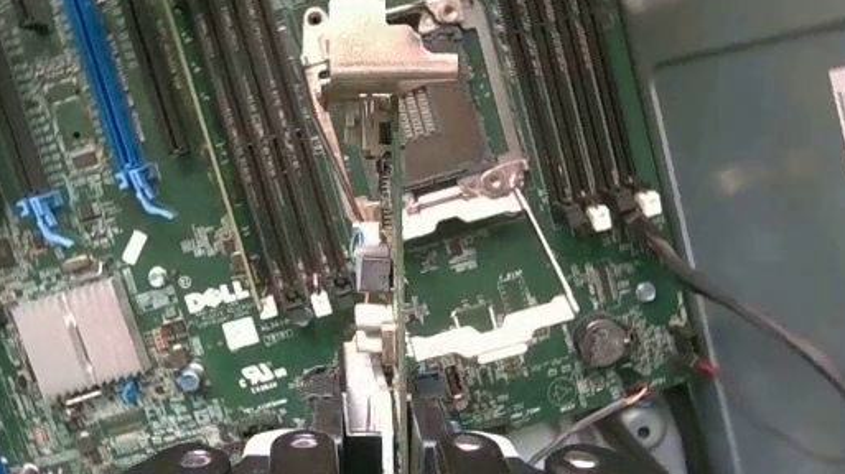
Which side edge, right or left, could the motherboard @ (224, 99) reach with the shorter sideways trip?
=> Left
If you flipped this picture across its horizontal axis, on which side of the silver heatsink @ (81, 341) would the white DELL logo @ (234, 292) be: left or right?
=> Right
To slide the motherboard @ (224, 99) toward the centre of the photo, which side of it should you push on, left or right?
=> Left
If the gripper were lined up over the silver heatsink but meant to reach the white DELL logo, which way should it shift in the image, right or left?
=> Right
